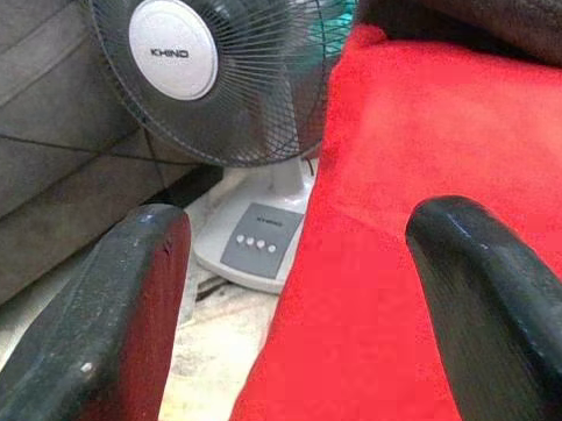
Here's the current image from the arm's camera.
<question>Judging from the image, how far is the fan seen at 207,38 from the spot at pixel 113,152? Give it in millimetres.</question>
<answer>306 mm</answer>
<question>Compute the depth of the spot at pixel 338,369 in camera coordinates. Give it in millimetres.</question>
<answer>260 mm</answer>
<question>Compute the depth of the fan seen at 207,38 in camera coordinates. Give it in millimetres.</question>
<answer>428 mm</answer>
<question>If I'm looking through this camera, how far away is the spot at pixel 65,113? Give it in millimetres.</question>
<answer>579 mm</answer>
